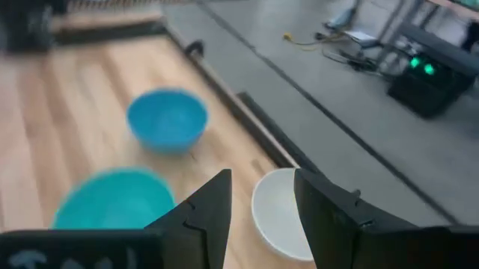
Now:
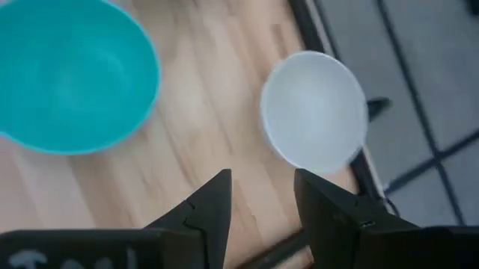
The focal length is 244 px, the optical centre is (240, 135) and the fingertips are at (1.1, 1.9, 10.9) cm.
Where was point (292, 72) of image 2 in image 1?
[270, 186]
